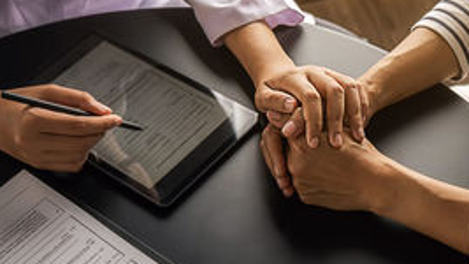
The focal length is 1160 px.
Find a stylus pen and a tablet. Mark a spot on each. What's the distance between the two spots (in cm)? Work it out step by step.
Stylus pen: pixel (64, 108), depth ~ 119.6 cm
Tablet: pixel (160, 113), depth ~ 125.0 cm
Difference in the image plane ~ 9.6 cm
Depth difference = 125.0 - 119.6 = 5.4 cm
Distance = sqrt(difference in the image plane**2 + depth difference**2) = sqrt(9.6**2 + 5.4**2) = 11.0 cm
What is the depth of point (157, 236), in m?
1.16
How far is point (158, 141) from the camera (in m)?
1.23
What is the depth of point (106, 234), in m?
1.16
